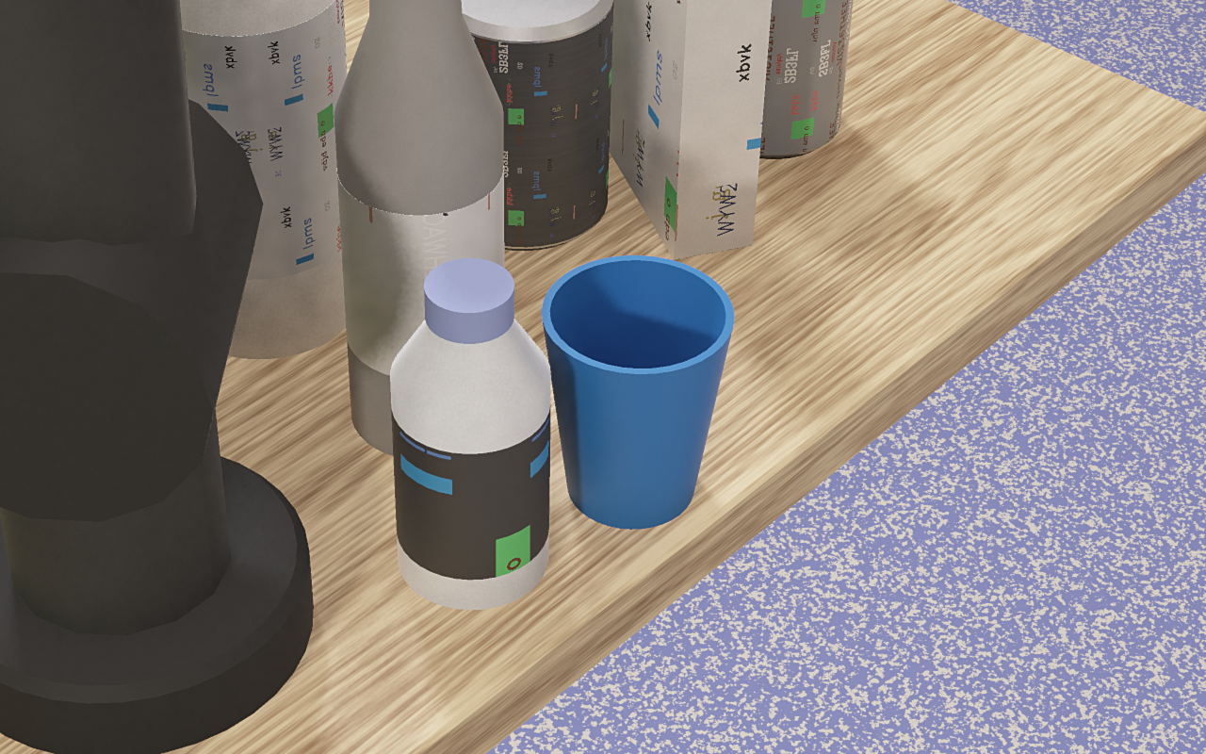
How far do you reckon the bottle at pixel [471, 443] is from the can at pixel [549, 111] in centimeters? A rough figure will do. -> 21 centimeters
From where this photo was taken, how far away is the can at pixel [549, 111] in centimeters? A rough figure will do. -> 97 centimeters
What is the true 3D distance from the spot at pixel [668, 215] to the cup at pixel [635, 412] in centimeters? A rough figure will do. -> 19 centimeters
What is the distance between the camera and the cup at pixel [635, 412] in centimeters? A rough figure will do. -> 84 centimeters
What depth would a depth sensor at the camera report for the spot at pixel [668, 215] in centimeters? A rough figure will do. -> 101 centimeters
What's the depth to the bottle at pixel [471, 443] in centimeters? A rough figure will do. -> 80 centimeters
